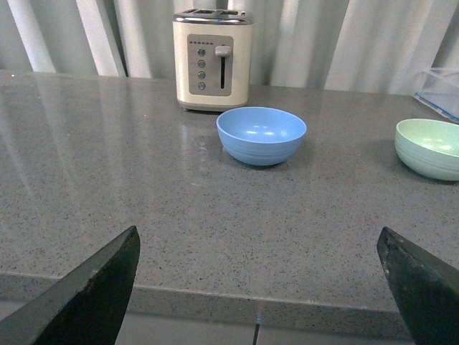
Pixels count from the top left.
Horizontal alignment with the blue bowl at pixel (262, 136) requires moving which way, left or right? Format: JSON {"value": "right"}
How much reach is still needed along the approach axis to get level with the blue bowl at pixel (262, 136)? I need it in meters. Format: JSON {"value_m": 0.385}
